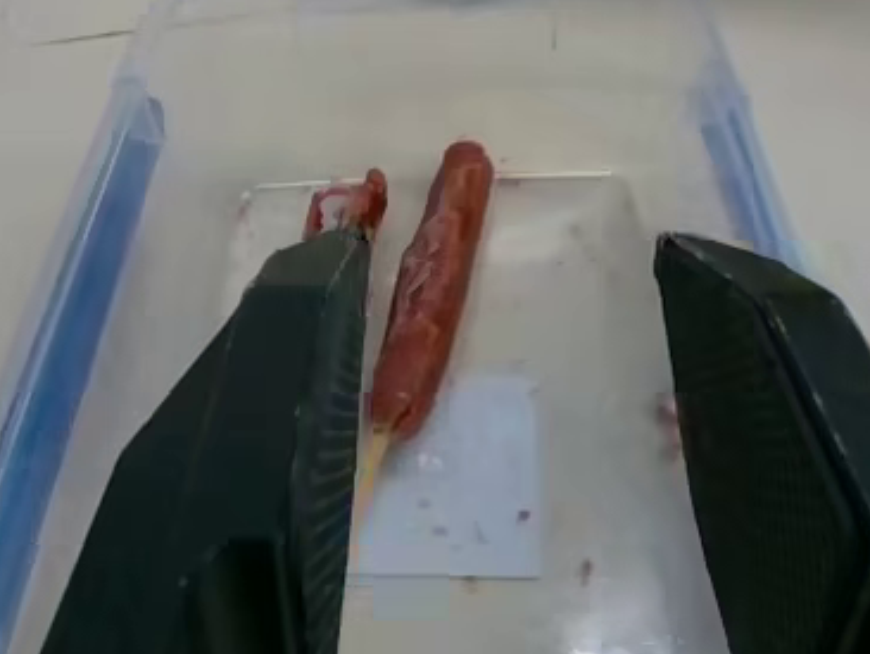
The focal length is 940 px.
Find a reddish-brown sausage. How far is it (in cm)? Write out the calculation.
Pixel: (429, 277)
Edges: (394, 282), (465, 301)
Apparent size = √((465 − 394)² + (301 − 282)²) = 73 px
Physical size ≈ 1.8 cm
Depth = focal length × physical size / apparent size = 940 × 1.8 / 73 = 23.2 cm
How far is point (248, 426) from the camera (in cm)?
6.5
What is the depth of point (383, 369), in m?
0.21
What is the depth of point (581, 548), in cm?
18.8
